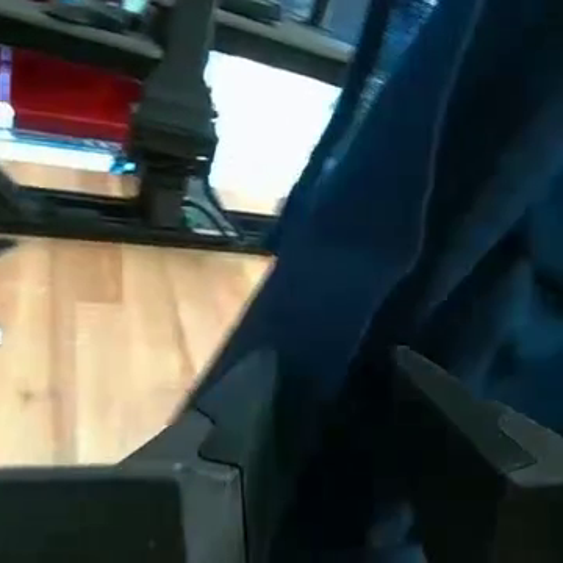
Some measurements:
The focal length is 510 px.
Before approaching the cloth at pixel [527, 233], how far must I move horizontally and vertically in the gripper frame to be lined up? 0.052m right; 0.020m up
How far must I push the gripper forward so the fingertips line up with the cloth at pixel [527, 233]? Roughly 0.038m
